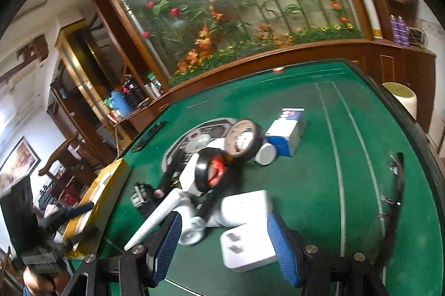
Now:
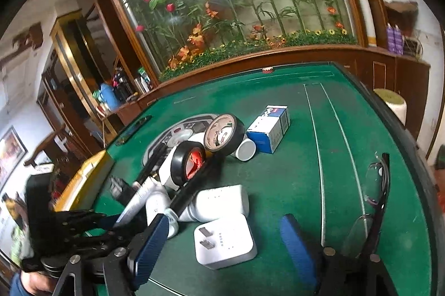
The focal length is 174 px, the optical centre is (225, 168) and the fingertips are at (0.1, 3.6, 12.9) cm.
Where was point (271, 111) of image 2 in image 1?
[289, 114]
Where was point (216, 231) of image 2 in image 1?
[243, 236]
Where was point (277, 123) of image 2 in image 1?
[295, 126]
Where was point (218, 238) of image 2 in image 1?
[245, 242]
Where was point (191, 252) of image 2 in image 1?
[218, 257]
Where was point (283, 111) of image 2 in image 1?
[301, 114]
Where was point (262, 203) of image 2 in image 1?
[284, 207]
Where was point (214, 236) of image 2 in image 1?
[241, 241]
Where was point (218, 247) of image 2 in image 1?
[245, 251]
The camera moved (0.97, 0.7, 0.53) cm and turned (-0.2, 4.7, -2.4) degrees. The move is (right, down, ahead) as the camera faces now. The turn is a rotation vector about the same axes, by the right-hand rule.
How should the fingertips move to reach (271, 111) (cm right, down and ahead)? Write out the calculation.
In image 1: (289, 114)
Lens distortion: small
Without the rotation = (289, 114) rotated by (0.2, -4.7, 2.4) degrees = (275, 117)
Shift in y = 117 - 111 = 6 px, too small to triangulate
Depth ~ 24.4 cm
Right of the camera ~ 7.0 cm
Down from the camera ~ -8.6 cm
Offset = (right, down, depth) - fingertips = (7.0, -8.6, 24.4) - (0.1, 3.6, 12.9) = (6.9, -12.2, 11.5) cm
Between the fingers? no
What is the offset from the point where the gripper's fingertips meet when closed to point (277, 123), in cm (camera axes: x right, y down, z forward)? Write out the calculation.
In image 1: (295, 126)
Lens distortion: small
Without the rotation = (295, 126) rotated by (0.2, -4.7, 2.4) degrees = (281, 129)
Shift in y = 129 - 123 = 6 px, too small to triangulate
Depth ~ 22.7 cm
Right of the camera ~ 7.2 cm
Down from the camera ~ -6.2 cm
Offset = (right, down, depth) - fingertips = (7.2, -6.2, 22.7) - (0.1, 3.6, 12.9) = (7.1, -9.8, 9.8) cm
Between the fingers? no
